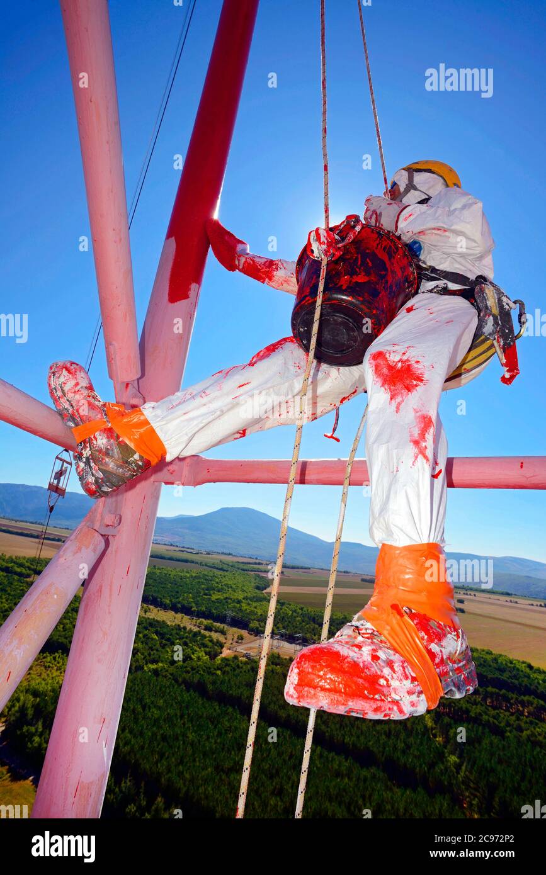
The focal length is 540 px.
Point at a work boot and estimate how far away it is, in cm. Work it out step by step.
Location: (393, 649)
Edges: (318, 709), (451, 590)
Span in pixels = sqrt((451 - 318)^2 + (709 - 590)^2) = 178 px
Real span ≈ 27.8 cm
Distance = focal length * real span / span in pixels = 540 * 27.8 / 178 = 84.3 cm
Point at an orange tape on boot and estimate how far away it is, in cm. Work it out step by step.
Location: (417, 594)
Edges: (406, 547), (429, 708)
Span in pixels = sqrt((429 - 406)^2 + (708 - 547)^2) = 163 px
Real span ≈ 27.1 cm
Distance = focal length * real span / span in pixels = 540 * 27.1 / 163 = 89.8 cm
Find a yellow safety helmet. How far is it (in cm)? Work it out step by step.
Location: (437, 170)
Edges: (401, 167), (458, 177)
Span in pixels = sqrt((458 - 401)^2 + (177 - 167)^2) = 58 px
Real span ≈ 15.1 cm
Distance = focal length * real span / span in pixels = 540 * 15.1 / 58 = 140.6 cm
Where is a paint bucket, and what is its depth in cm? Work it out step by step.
Location: (352, 295)
Edges: (307, 351), (398, 240)
Span in pixels = sqrt((398 - 307)^2 + (351 - 240)^2) = 144 px
Real span ≈ 30.0 cm
Distance = focal length * real span / span in pixels = 540 * 30.0 / 144 = 112.5 cm
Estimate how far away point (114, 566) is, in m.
1.522
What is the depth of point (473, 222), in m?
1.158
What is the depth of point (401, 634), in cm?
84.8
